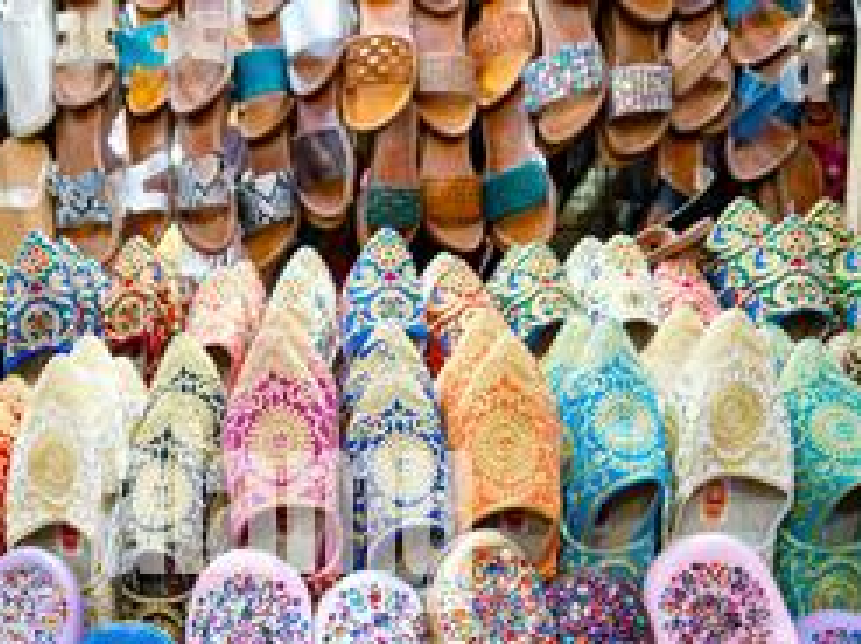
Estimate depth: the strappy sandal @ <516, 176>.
2.04 metres

